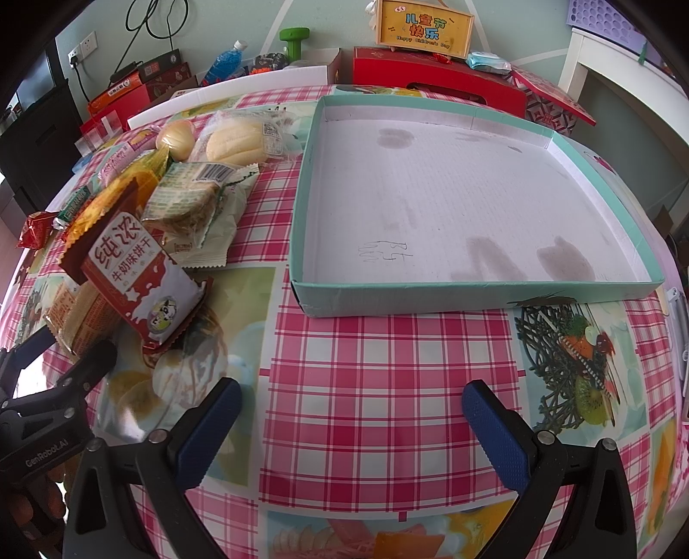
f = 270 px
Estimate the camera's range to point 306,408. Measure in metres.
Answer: Roughly 0.11 m.
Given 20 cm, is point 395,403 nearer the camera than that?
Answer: Yes.
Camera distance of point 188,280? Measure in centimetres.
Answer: Roughly 12 cm.
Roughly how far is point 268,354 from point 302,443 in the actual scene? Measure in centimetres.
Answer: Roughly 5 cm.
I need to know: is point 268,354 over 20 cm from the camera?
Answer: No.
